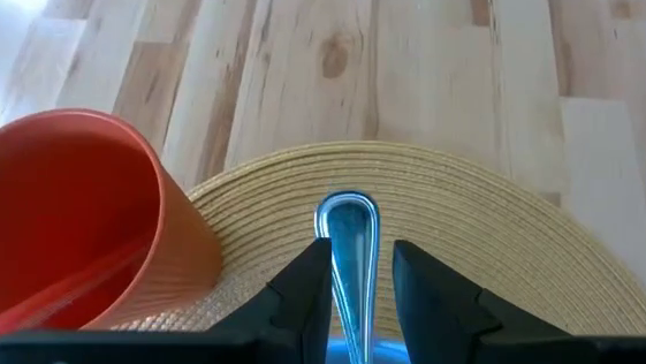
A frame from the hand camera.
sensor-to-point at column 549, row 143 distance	0.244 m
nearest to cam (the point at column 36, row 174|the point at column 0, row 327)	the point at column 0, row 327
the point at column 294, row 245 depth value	0.228 m
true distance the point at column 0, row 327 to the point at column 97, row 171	0.069 m
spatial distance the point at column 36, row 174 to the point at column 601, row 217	0.301 m
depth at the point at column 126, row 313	0.129 m
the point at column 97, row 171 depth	0.165 m
